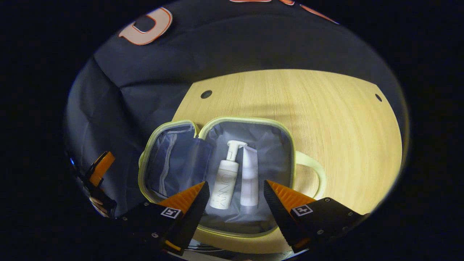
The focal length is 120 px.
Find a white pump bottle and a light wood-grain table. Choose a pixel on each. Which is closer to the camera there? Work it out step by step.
White pump bottle: pixel (226, 178), depth ≈ 21.2 cm
Light wood-grain table: pixel (326, 116), depth ≈ 26.0 cm
Comparison: 21.2 < 26.0
Closer: white pump bottle
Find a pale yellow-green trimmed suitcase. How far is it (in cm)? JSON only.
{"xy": [291, 170], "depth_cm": 17.6}
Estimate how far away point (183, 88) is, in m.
0.553
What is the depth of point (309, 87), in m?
0.326
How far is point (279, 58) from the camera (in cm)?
32.9
